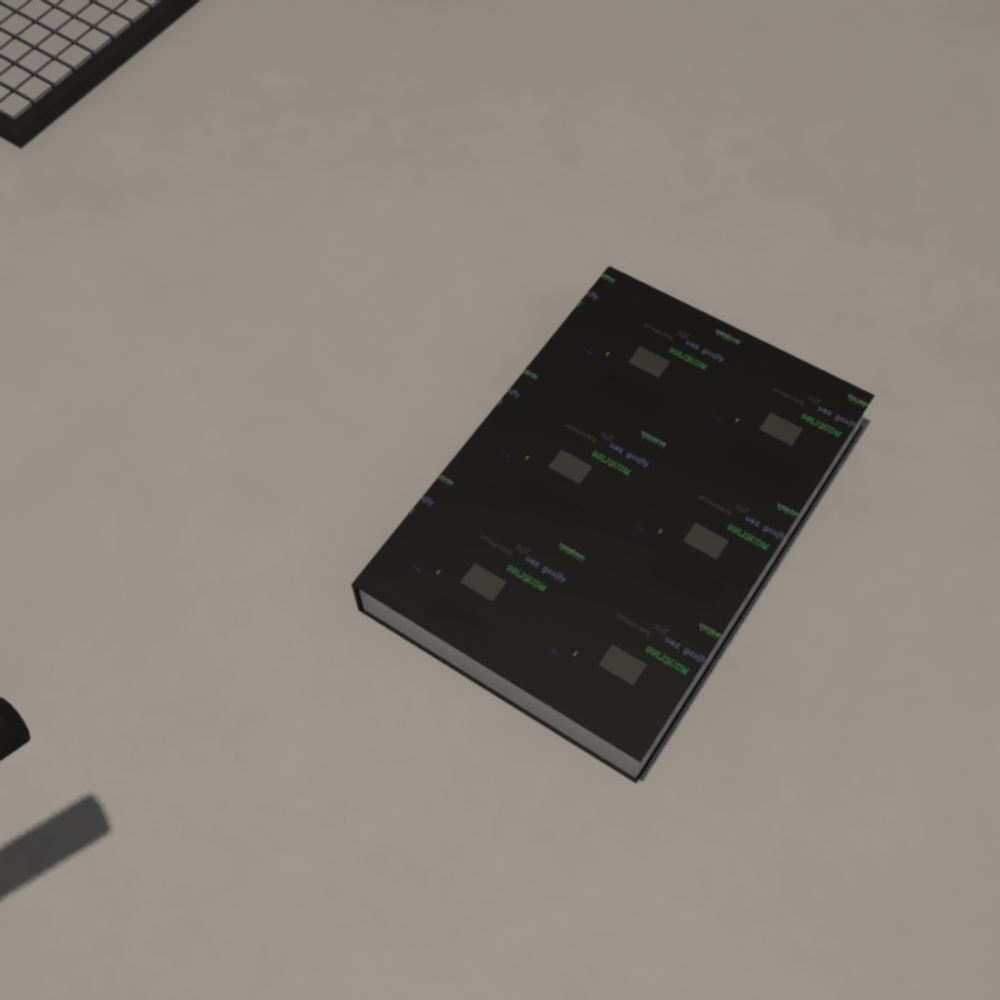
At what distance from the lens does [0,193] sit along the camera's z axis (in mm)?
845

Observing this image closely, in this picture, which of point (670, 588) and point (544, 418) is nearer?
point (670, 588)

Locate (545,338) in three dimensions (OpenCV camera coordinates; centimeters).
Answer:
(2.7, -9.6, 77.5)

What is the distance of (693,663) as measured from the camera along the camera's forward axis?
2.074 ft

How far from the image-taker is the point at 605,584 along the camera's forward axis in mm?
655

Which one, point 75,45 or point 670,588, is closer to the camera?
point 670,588

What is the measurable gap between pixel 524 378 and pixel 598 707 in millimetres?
197

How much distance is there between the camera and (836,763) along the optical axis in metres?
0.64

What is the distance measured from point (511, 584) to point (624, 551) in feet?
0.20

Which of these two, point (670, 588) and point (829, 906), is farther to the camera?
point (670, 588)

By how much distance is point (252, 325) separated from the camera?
78.5 cm

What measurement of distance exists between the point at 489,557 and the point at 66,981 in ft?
0.92

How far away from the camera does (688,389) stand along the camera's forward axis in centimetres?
71.5

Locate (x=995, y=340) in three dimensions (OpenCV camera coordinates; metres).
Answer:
(0.292, -0.094, 0.766)

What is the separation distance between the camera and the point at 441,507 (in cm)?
68.0

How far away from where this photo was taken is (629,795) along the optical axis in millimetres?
632

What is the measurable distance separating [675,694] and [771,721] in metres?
0.06
